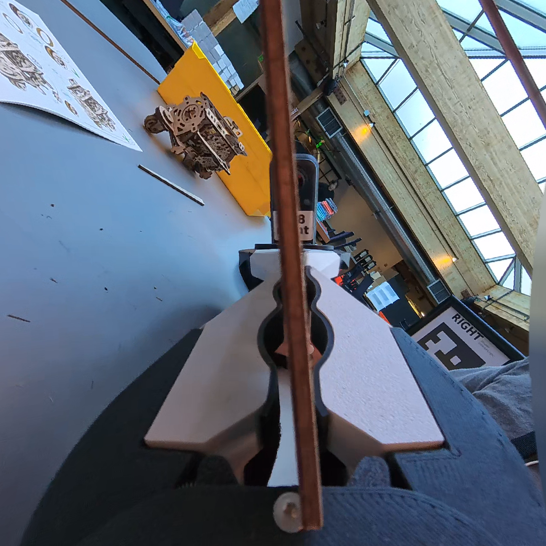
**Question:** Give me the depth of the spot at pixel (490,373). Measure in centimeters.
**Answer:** I'd estimate 33.1 centimeters.

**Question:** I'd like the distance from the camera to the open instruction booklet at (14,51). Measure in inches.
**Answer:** Somewhere near 9.2 inches.

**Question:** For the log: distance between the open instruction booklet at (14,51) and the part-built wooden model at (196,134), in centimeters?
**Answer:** They're about 17.9 centimeters apart.

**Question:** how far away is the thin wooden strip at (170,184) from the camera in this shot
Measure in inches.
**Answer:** About 13.5 inches from the camera.

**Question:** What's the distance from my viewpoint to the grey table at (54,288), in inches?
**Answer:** Somewhere near 5.6 inches.

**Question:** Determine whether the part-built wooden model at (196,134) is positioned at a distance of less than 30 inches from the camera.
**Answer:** yes

